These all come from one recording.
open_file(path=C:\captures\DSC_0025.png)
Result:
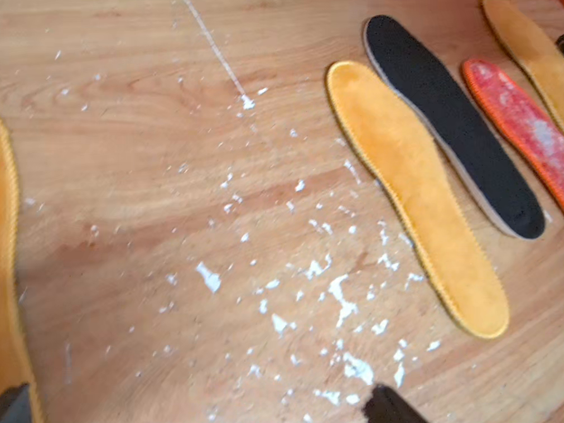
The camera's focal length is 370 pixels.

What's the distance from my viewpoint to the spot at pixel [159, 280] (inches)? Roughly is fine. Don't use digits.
nine inches
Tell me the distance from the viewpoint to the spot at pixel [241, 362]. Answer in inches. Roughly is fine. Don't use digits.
nine inches
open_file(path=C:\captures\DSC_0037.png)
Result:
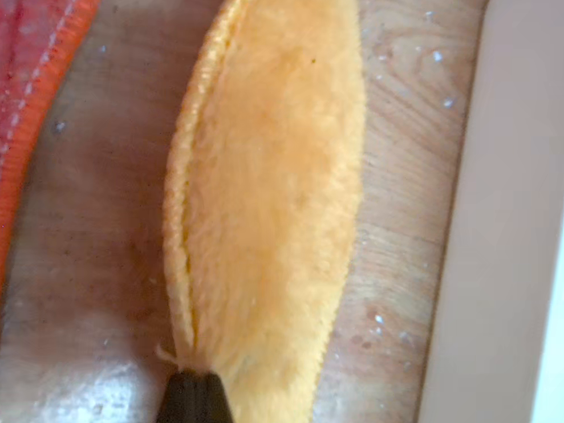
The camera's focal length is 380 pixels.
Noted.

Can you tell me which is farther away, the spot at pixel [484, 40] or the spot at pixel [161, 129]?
the spot at pixel [484, 40]
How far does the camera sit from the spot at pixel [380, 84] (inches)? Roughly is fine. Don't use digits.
six inches
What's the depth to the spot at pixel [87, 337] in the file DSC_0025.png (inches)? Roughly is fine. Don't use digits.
eight inches
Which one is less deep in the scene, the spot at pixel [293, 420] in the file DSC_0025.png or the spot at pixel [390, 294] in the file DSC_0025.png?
the spot at pixel [293, 420] in the file DSC_0025.png
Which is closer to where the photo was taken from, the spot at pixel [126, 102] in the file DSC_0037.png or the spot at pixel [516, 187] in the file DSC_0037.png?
the spot at pixel [126, 102] in the file DSC_0037.png
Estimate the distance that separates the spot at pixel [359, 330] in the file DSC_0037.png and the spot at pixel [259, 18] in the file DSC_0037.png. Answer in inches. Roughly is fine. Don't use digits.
four inches
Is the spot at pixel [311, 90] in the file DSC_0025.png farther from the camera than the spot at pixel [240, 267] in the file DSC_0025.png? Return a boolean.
true
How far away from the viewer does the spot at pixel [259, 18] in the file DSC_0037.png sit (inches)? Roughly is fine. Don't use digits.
four inches
